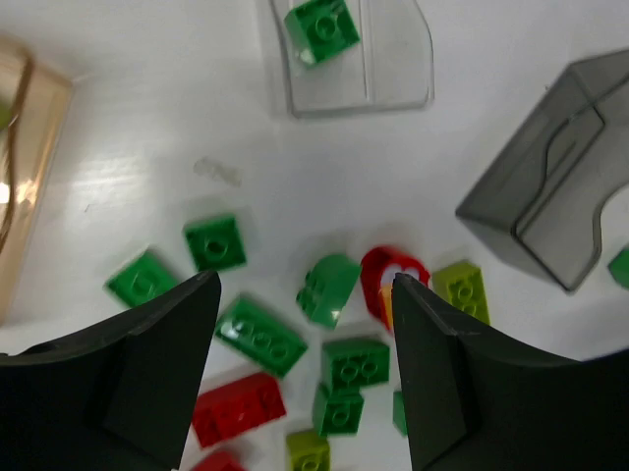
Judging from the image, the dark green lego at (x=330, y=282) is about 2 in long.
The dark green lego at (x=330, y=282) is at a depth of 10 in.
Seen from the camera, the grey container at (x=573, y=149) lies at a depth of 12 in.
